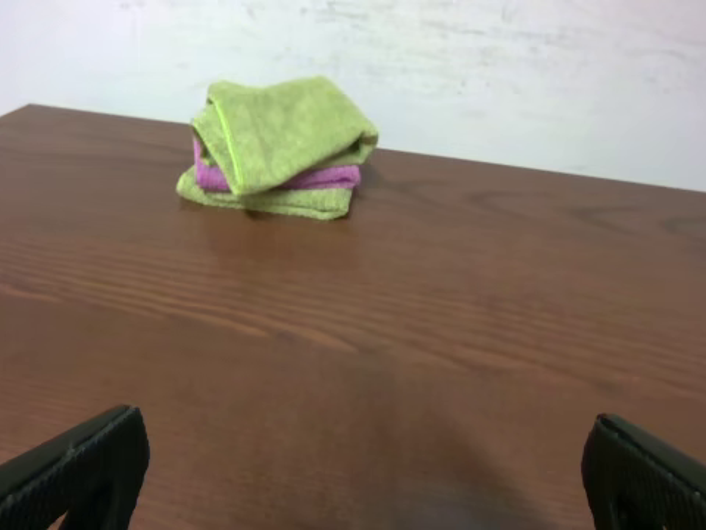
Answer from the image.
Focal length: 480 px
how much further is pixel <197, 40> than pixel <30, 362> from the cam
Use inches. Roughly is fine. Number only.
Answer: 12
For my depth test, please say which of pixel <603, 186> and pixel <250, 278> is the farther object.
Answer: pixel <603, 186>
